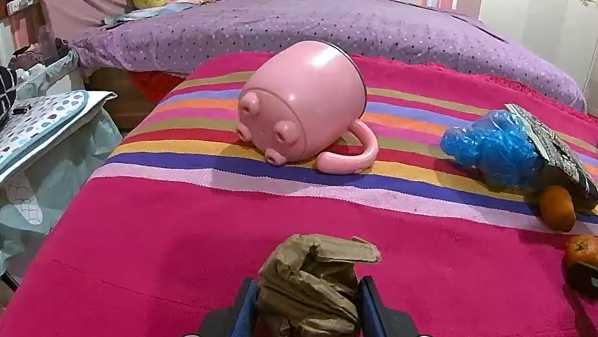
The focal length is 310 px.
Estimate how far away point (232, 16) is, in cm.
92.8
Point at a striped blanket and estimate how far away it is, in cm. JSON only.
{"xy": [157, 252], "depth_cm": 15.0}
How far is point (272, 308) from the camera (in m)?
0.10
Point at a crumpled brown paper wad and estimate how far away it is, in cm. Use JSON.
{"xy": [314, 294], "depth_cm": 9.8}
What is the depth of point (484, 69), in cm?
77.4
